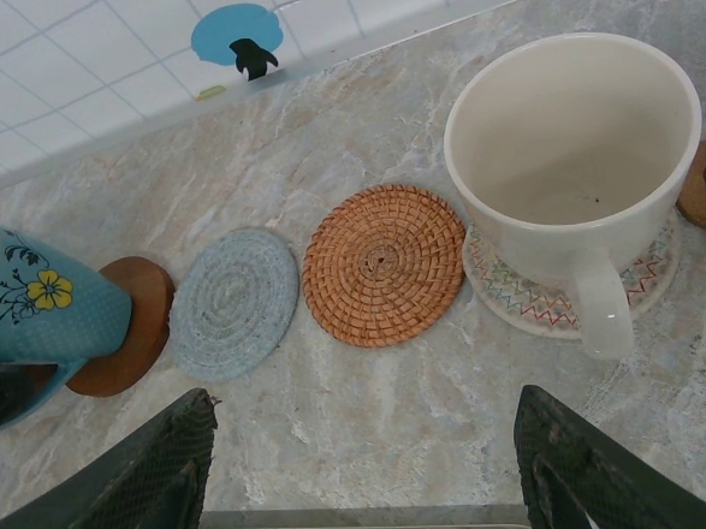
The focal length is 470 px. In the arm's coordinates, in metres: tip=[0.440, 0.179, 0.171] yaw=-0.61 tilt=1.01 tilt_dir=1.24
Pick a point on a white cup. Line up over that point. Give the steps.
White cup: at (571, 156)
Where the gripper would land: (500, 459)
Offset right in the picture ≈ 0.060 m
Offset up in the picture ≈ 0.129 m
Picture right, in the arm's axes = (cos(yaw), sin(yaw)) = (cos(-0.61), sin(-0.61)) = (0.820, -0.573)
Picture up, in the arm's axes = (-sin(yaw), cos(yaw)) = (0.573, 0.820)
Move = offset right × picture right + offset up × picture up = 0.060 × (0.820, -0.573) + 0.129 × (0.573, 0.820) = (0.123, 0.071) m
Target = tip + move = (0.440, 0.179) + (0.123, 0.071) = (0.563, 0.250) m
Length of the move = √(0.123² + 0.071²) = 0.142 m
Already lined up (within 0.02 m)? 0.142 ≥ 0.02, so no
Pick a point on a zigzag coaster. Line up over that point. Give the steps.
Zigzag coaster: at (543, 301)
Where the gripper would land: (500, 459)
Offset right in the picture ≈ 0.033 m
Offset up in the picture ≈ 0.073 m
Picture right, in the arm's axes = (cos(yaw), sin(yaw)) = (cos(-0.61), sin(-0.61)) = (0.820, -0.573)
Picture up, in the arm's axes = (-sin(yaw), cos(yaw)) = (0.573, 0.820)
Move = offset right × picture right + offset up × picture up = 0.033 × (0.820, -0.573) + 0.073 × (0.573, 0.820) = (0.069, 0.041) m
Target = tip + move = (0.440, 0.179) + (0.069, 0.041) = (0.509, 0.220) m
Length of the move = √(0.069² + 0.041²) = 0.080 m
Already lined up (within 0.02 m)? 0.080 ≥ 0.02, so no
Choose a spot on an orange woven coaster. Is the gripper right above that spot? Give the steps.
Orange woven coaster: at (383, 265)
Where the gripper would land: (500, 459)
Offset right in the picture ≈ -0.053 m
Offset up in the picture ≈ 0.111 m
Picture right, in the arm's axes = (cos(yaw), sin(yaw)) = (cos(-0.61), sin(-0.61)) = (0.820, -0.573)
Picture up, in the arm's axes = (-sin(yaw), cos(yaw)) = (0.573, 0.820)
Move = offset right × picture right + offset up × picture up = -0.053 × (0.820, -0.573) + 0.111 × (0.573, 0.820) = (0.020, 0.121) m
Target = tip + move = (0.440, 0.179) + (0.020, 0.121) = (0.460, 0.300) m
Length of the move = √(0.020² + 0.121²) = 0.123 m
Lined up (within 0.02 m)? 0.123 ≥ 0.02, so no
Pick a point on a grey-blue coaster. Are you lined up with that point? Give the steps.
Grey-blue coaster: at (233, 302)
Where the gripper would land: (500, 459)
Offset right in the picture ≈ -0.162 m
Offset up in the picture ≈ 0.103 m
Picture right, in the arm's axes = (cos(yaw), sin(yaw)) = (cos(-0.61), sin(-0.61)) = (0.820, -0.573)
Picture up, in the arm's axes = (-sin(yaw), cos(yaw)) = (0.573, 0.820)
Move = offset right × picture right + offset up × picture up = -0.162 × (0.820, -0.573) + 0.103 × (0.573, 0.820) = (-0.074, 0.177) m
Target = tip + move = (0.440, 0.179) + (-0.074, 0.177) = (0.366, 0.356) m
Length of the move = √((-0.074)² + 0.177²) = 0.192 m
Lined up (within 0.02 m)? 0.192 ≥ 0.02, so no
